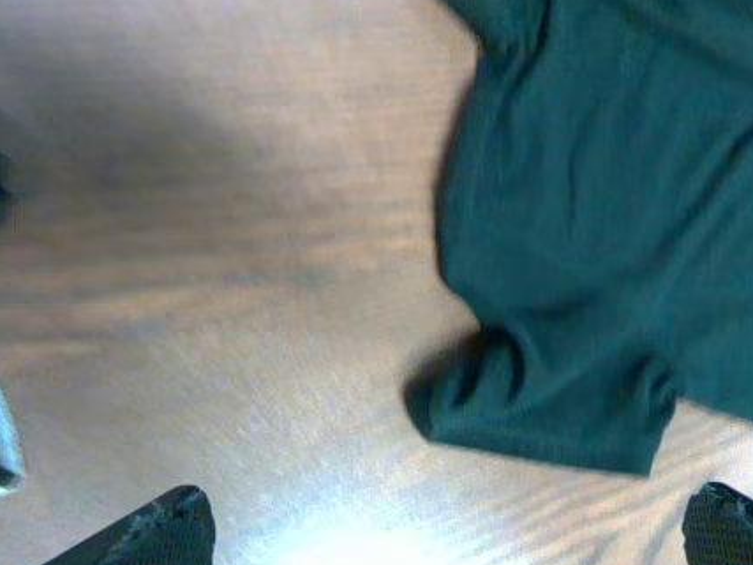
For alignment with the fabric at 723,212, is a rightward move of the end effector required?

yes

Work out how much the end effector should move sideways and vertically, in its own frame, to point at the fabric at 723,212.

right: 19.0 centimetres, down: 4.2 centimetres

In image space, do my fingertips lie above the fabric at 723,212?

no

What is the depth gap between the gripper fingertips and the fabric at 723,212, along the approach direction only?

approx. 31.9 centimetres

